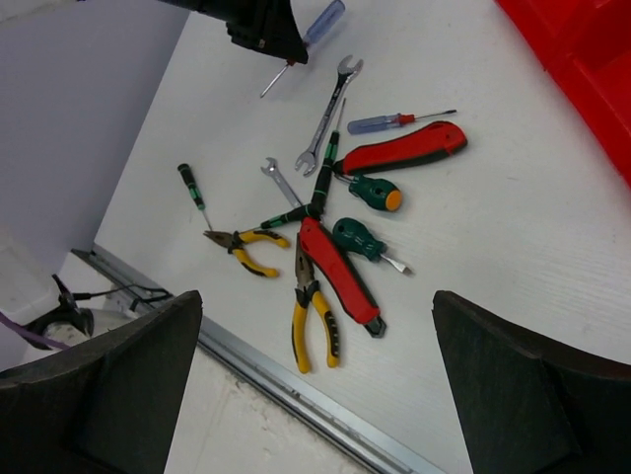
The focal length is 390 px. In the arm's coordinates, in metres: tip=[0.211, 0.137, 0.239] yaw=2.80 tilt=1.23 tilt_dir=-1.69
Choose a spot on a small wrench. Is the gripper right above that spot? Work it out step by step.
Small wrench: at (347, 73)
Spot straight below the gripper: (466, 339)
Gap right in the image ≈ -0.104 m
Gap up in the image ≈ 0.340 m
Image right, in the arm's axes = (cos(yaw), sin(yaw)) = (cos(2.80), sin(2.80)) = (-0.942, 0.335)
Image up, in the arm's axes = (-sin(yaw), cos(yaw)) = (-0.335, -0.942)
Move = gap right × image right + gap up × image up = -0.104 × (-0.942, 0.335) + 0.340 × (-0.335, -0.942) = (-0.016, -0.355) m
New position = tip + move = (0.211, 0.137) + (-0.016, -0.355) = (0.195, -0.218) m
Length of the move = √((-0.016)² + (-0.355)²) = 0.355 m
Lined up (within 0.02 m)? 0.355 ≥ 0.02, so no
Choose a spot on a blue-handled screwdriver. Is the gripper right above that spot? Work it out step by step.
Blue-handled screwdriver: at (376, 123)
Spot straight below the gripper: (466, 339)
Gap right in the image ≈ -0.068 m
Gap up in the image ≈ 0.247 m
Image right, in the arm's axes = (cos(yaw), sin(yaw)) = (cos(2.80), sin(2.80)) = (-0.942, 0.335)
Image up, in the arm's axes = (-sin(yaw), cos(yaw)) = (-0.335, -0.942)
Move = gap right × image right + gap up × image up = -0.068 × (-0.942, 0.335) + 0.247 × (-0.335, -0.942) = (-0.019, -0.255) m
New position = tip + move = (0.211, 0.137) + (-0.019, -0.255) = (0.192, -0.118) m
Length of the move = √((-0.019)² + (-0.255)²) = 0.256 m
Lined up (within 0.02 m)? 0.256 ≥ 0.02, so no
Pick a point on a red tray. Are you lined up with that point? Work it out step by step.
Red tray: at (579, 39)
Spot straight below the gripper: (466, 339)
Gap right in the image ≈ 0.130 m
Gap up in the image ≈ 0.225 m
Image right, in the arm's axes = (cos(yaw), sin(yaw)) = (cos(2.80), sin(2.80)) = (-0.942, 0.335)
Image up, in the arm's axes = (-sin(yaw), cos(yaw)) = (-0.335, -0.942)
Move = gap right × image right + gap up × image up = 0.130 × (-0.942, 0.335) + 0.225 × (-0.335, -0.942) = (-0.198, -0.168) m
New position = tip + move = (0.211, 0.137) + (-0.198, -0.168) = (0.013, -0.031) m
Length of the move = √((-0.198)² + (-0.168)²) = 0.260 m
Lined up (within 0.02 m)? 0.260 ≥ 0.02, so no
